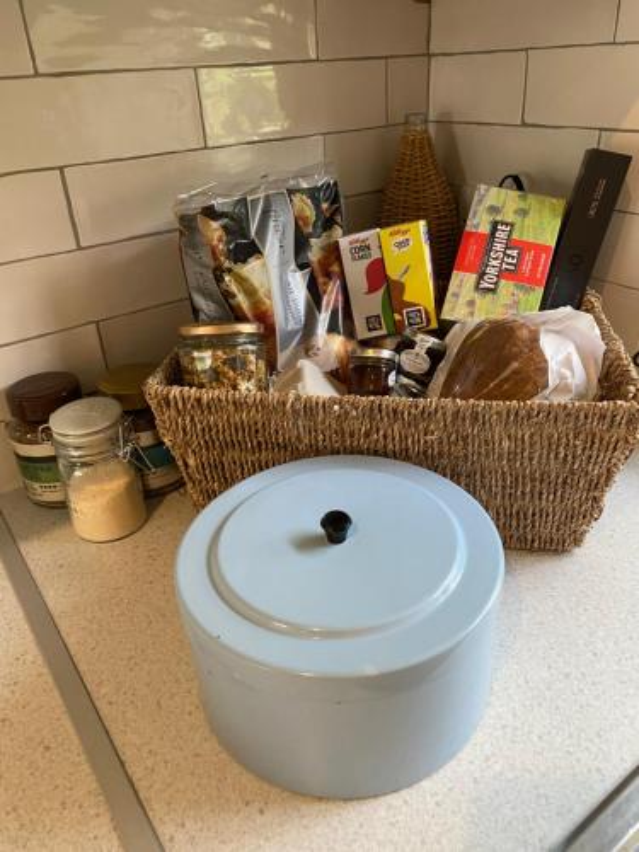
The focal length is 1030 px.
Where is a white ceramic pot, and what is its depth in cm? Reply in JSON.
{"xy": [341, 621], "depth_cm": 73.3}
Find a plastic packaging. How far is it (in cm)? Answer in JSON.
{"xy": [271, 263], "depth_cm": 99.9}
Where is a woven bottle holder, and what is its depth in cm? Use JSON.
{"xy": [423, 195], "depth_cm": 115.8}
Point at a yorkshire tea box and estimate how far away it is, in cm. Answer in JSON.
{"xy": [503, 254], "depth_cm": 106.4}
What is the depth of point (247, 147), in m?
1.097
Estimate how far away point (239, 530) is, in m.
0.809
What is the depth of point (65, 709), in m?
0.832
